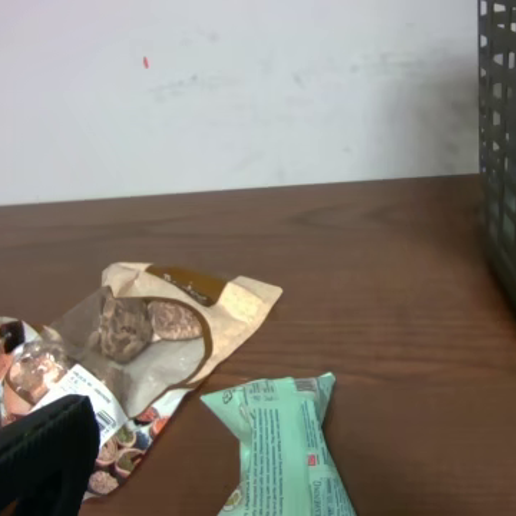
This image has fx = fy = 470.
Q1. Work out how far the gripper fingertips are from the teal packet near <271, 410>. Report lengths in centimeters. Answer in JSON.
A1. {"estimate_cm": 16.4}

